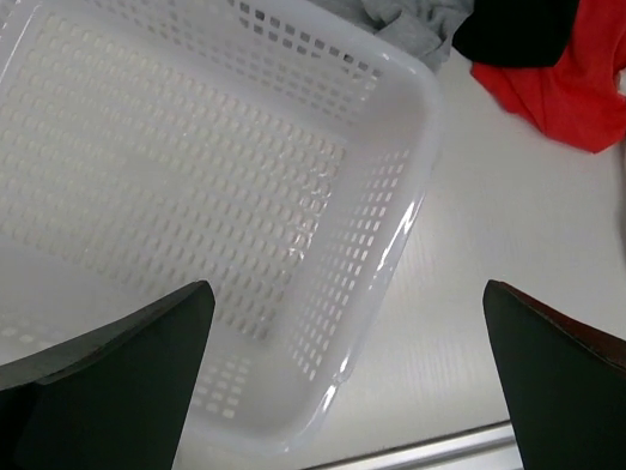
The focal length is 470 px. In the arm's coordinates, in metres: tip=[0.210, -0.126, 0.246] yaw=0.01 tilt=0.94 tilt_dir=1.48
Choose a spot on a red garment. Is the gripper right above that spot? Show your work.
Red garment: at (571, 101)
Going straight down, the gripper lands at: (313, 269)
Gap right in the image ≈ 0.213 m
Gap up in the image ≈ 0.139 m
Image right, in the arm's axes = (cos(yaw), sin(yaw)) = (cos(0.01), sin(0.01)) = (1.000, 0.010)
Image up, in the arm's axes = (-sin(yaw), cos(yaw)) = (-0.010, 1.000)
Move = gap right × image right + gap up × image up = 0.213 × (1.000, 0.010) + 0.139 × (-0.010, 1.000) = (0.212, 0.141) m
New position = tip + move = (0.210, -0.126) + (0.212, 0.141) = (0.422, 0.015) m
Distance to move = √(0.212² + 0.141²) = 0.255 m
Lined up (within 0.02 m)? 0.255 ≥ 0.02, so no
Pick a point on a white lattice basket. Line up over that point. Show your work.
White lattice basket: at (180, 125)
Going straight down, the gripper lands at: (313, 269)
Gap right in the image ≈ -0.105 m
Gap up in the image ≈ 0.112 m
Image right, in the arm's axes = (cos(yaw), sin(yaw)) = (cos(0.01), sin(0.01)) = (1.000, 0.010)
Image up, in the arm's axes = (-sin(yaw), cos(yaw)) = (-0.010, 1.000)
Move = gap right × image right + gap up × image up = -0.105 × (1.000, 0.010) + 0.112 × (-0.010, 1.000) = (-0.106, 0.111) m
New position = tip + move = (0.210, -0.126) + (-0.106, 0.111) = (0.104, -0.015) m
Distance to move = √((-0.106)² + 0.111²) = 0.153 m
Lined up already (within 0.02 m)? 0.153 ≥ 0.02, so no
